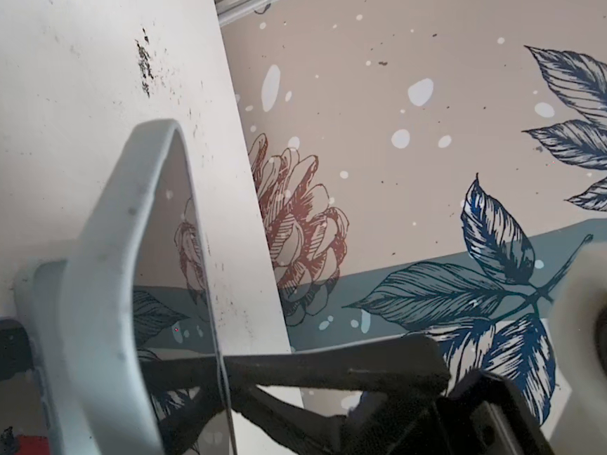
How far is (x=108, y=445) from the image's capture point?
0.07 meters

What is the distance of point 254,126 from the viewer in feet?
2.39

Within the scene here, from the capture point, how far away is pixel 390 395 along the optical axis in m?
0.18

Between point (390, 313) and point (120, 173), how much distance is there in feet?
2.05

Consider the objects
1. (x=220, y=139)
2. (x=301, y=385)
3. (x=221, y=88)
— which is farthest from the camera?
(x=221, y=88)

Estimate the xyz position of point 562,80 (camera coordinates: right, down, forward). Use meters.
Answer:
(0.289, -0.163, 0.652)

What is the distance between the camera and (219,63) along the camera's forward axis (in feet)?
2.06

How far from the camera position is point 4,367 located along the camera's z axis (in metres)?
0.16

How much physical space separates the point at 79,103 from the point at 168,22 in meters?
0.23

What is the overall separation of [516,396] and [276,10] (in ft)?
2.19

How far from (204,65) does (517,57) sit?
383 mm

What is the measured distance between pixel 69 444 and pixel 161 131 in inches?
6.69

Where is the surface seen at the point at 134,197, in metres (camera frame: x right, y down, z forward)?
(-0.029, -0.005, 0.078)

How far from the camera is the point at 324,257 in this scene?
701mm

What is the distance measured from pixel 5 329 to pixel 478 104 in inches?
24.58

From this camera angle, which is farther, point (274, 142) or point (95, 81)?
point (274, 142)

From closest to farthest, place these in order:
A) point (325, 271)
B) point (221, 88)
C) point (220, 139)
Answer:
point (220, 139), point (221, 88), point (325, 271)

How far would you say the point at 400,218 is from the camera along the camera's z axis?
2.238 feet

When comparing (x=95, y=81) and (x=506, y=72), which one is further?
(x=506, y=72)

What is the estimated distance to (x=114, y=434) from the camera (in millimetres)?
65

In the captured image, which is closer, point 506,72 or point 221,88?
point 221,88

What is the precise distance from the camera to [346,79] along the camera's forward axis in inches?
27.67

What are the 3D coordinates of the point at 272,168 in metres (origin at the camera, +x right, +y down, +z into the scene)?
(-0.051, -0.082, 0.721)
